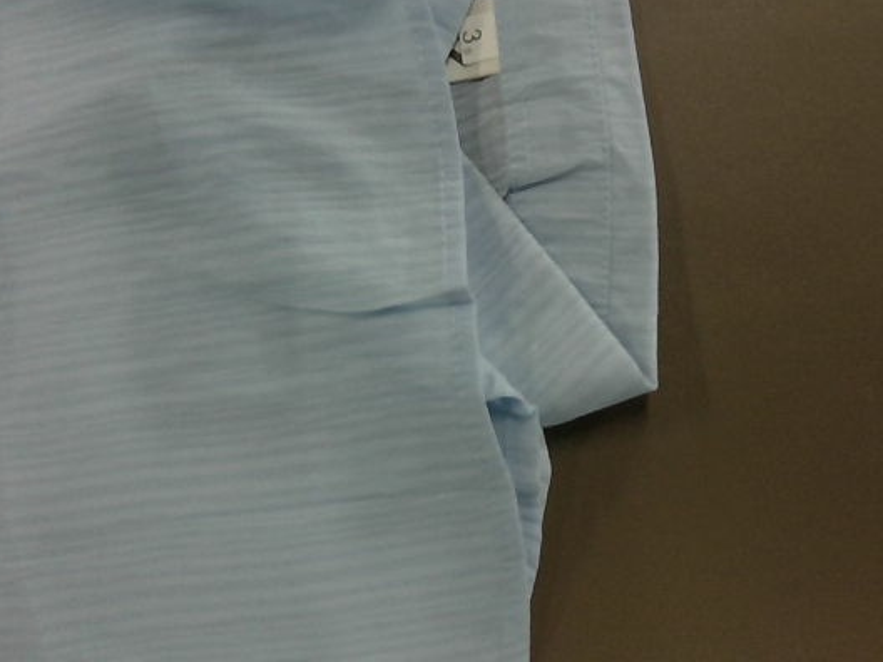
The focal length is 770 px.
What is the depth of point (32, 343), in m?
0.246
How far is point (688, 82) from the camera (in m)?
0.229
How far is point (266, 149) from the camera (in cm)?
24.2
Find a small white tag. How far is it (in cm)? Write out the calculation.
Position in the image: (475, 52)
Edges: (473, 2), (473, 79)
Size in the image = 79 − 2 = 77 px
Real size ≈ 2.4 cm
Depth = focal length × real size / size in the image = 770 × 2.4 / 77 = 24.0 cm
